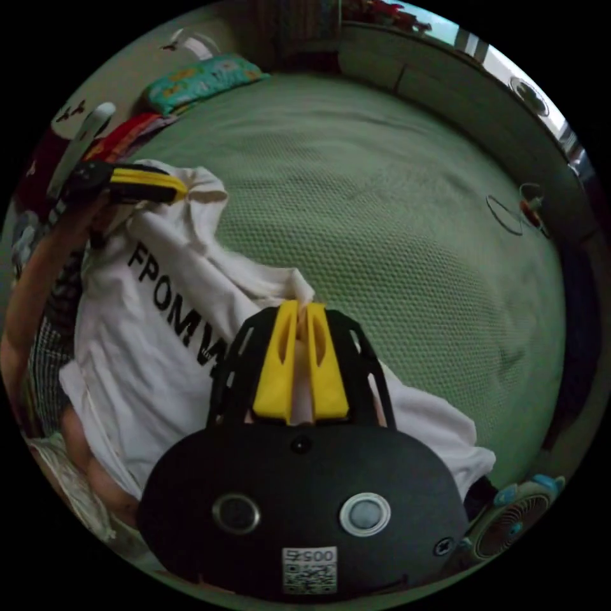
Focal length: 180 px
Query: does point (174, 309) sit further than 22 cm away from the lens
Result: no
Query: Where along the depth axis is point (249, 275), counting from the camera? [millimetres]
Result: 120 mm
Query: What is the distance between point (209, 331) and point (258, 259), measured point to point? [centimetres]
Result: 6.1 cm
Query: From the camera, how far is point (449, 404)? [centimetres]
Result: 11.1 cm
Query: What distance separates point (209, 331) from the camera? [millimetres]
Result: 113 mm
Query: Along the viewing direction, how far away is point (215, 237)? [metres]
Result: 0.126 m
